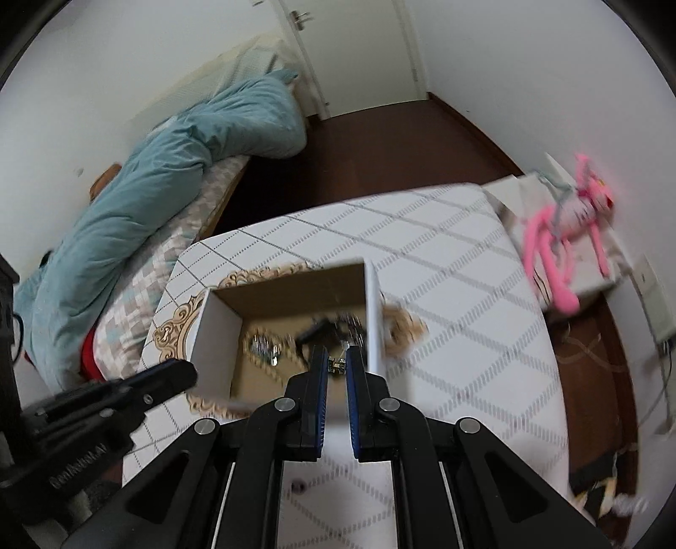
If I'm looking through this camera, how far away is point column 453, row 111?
134.6 cm

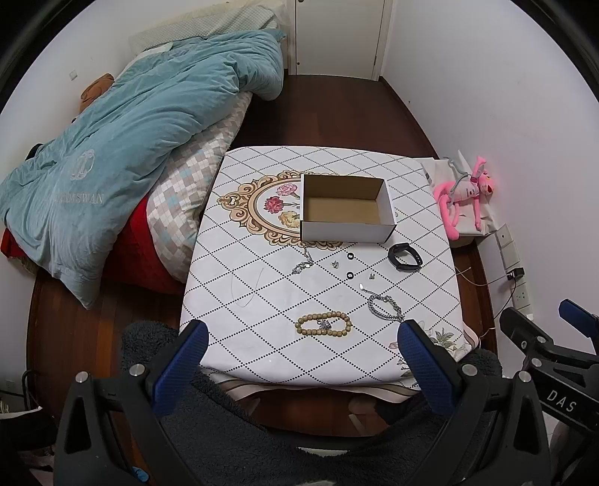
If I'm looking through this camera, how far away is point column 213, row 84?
52.2 cm

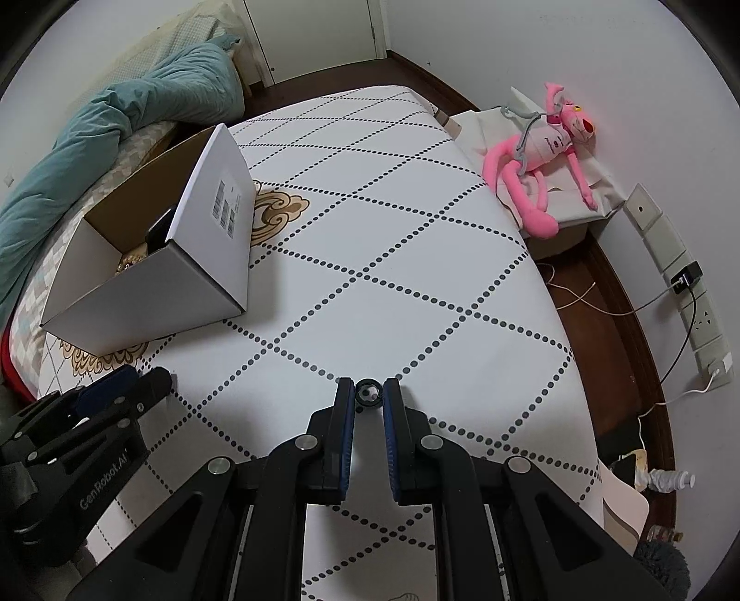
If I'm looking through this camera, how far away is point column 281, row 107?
127.1 cm

